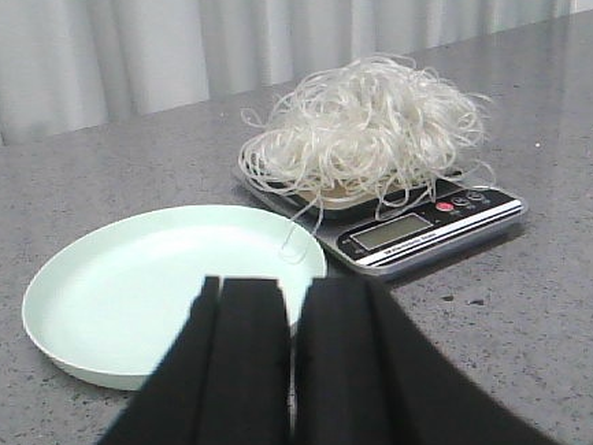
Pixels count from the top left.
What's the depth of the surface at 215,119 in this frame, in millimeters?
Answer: 752 mm
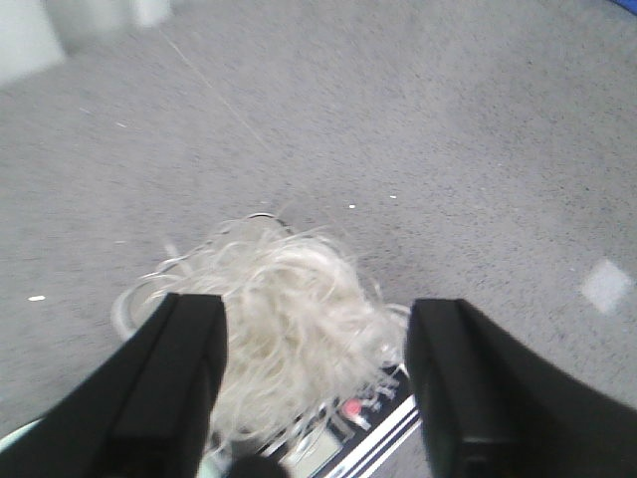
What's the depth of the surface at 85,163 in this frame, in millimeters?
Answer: 431 mm
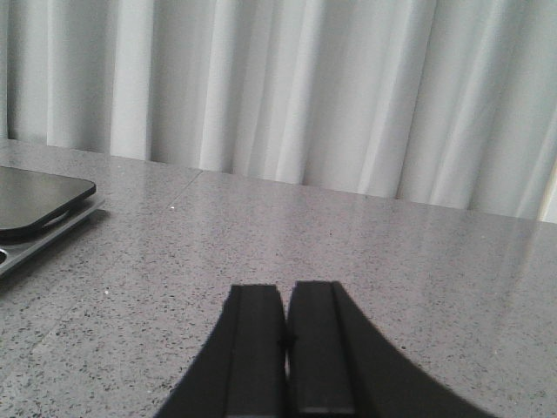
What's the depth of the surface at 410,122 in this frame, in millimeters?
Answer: 691 mm
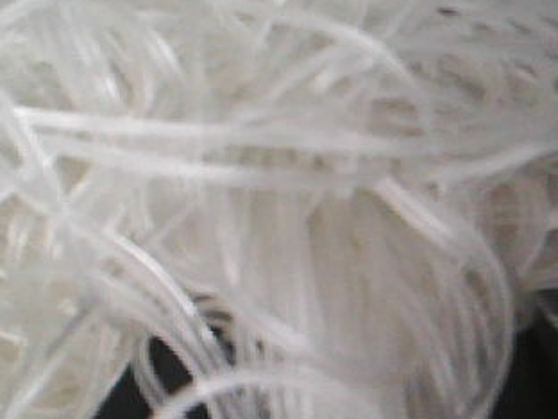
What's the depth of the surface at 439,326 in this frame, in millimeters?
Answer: 102 mm
